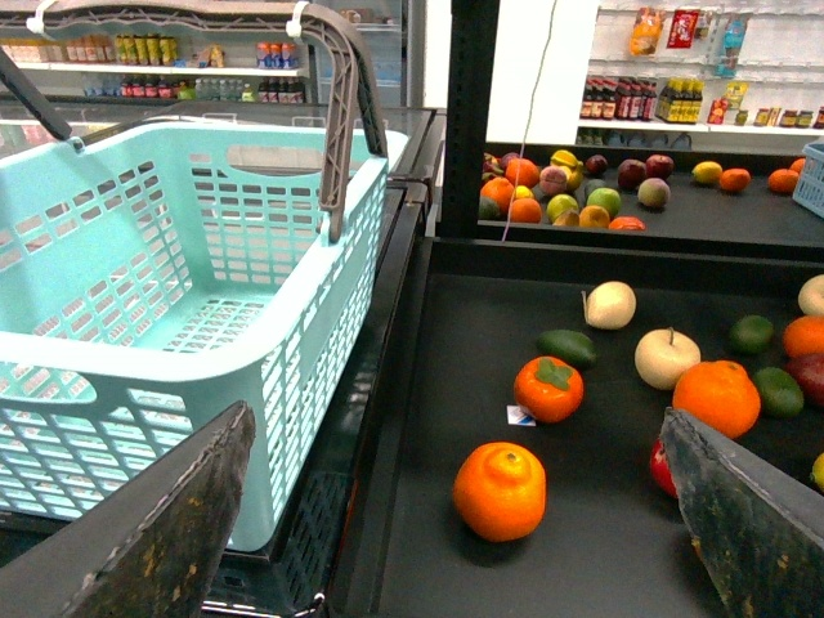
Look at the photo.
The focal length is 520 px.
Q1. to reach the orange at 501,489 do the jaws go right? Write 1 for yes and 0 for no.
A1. 1

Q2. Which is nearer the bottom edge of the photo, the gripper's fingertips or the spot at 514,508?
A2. the spot at 514,508

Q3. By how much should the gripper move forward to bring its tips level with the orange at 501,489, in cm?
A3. 26.0 cm

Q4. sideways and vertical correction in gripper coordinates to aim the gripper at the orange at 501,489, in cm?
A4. right: 7.7 cm, down: 31.8 cm

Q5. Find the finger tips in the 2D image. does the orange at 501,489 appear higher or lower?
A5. lower

